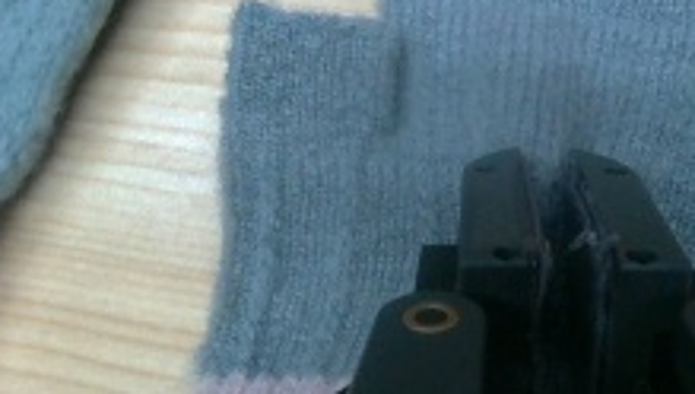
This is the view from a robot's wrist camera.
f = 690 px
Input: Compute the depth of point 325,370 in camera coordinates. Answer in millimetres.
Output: Roughly 98 millimetres from the viewpoint.
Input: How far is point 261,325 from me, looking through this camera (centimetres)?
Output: Estimated at 10.3 centimetres.
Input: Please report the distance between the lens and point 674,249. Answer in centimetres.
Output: Estimated at 7.1 centimetres.
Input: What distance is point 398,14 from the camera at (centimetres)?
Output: It's about 12.4 centimetres away.
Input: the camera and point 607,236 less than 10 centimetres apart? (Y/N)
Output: Y.
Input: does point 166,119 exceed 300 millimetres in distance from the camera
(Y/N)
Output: N.
